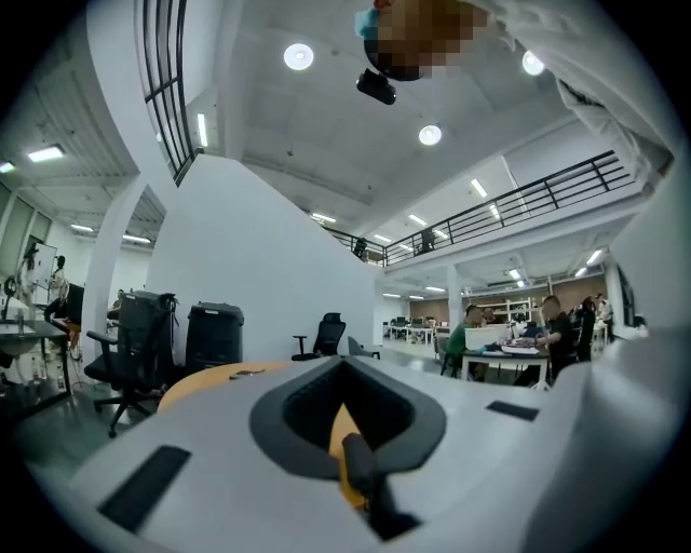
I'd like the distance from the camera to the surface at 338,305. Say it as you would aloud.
Nine feet.
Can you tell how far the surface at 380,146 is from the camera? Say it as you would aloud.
Thirteen feet.
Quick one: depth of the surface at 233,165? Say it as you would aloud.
Seven feet.
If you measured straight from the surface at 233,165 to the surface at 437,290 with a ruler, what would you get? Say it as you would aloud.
Twenty-six feet.
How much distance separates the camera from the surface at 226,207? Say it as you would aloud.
Seven feet.
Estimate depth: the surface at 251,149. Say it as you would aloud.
Thirteen feet.
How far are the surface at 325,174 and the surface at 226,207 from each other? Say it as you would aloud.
Fourteen feet.
